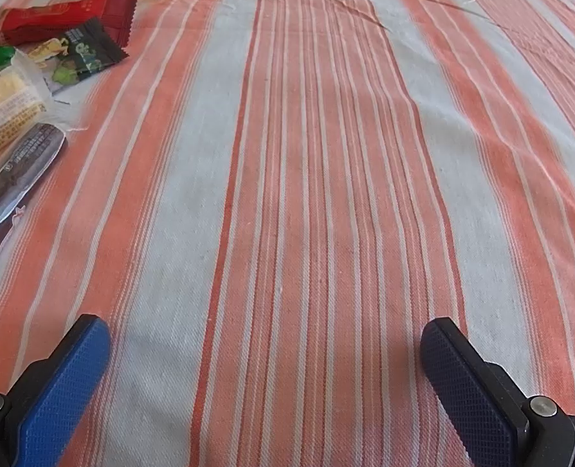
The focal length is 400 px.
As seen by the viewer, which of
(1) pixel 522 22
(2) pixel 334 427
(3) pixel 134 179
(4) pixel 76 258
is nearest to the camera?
(2) pixel 334 427

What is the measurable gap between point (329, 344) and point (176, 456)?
5.6 cm

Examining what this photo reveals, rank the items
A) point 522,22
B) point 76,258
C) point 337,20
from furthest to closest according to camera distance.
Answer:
point 522,22 → point 337,20 → point 76,258

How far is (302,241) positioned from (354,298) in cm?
2.7

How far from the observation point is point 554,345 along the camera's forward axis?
0.115 metres

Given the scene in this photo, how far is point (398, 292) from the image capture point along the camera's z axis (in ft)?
0.415

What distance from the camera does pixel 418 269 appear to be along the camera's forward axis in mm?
131

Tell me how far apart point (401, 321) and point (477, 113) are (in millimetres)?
124

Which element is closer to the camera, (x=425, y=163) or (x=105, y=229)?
(x=105, y=229)

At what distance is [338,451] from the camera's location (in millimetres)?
98

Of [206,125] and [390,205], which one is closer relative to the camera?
[390,205]

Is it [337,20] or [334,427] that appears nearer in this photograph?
[334,427]

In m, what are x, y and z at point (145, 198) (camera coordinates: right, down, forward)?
(-0.054, -0.013, 0.143)

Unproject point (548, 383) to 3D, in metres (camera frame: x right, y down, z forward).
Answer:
(0.090, 0.052, 0.107)

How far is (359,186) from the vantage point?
0.495 feet

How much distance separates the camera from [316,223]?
14.0 cm

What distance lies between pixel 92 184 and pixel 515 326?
16.9cm

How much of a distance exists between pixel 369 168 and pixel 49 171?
0.454 ft

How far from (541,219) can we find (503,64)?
129 millimetres

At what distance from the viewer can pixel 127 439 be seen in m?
0.096

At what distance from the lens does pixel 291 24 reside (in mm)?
221

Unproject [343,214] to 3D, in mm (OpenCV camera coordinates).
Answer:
(20, -7, 143)

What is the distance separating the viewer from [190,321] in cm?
11.7
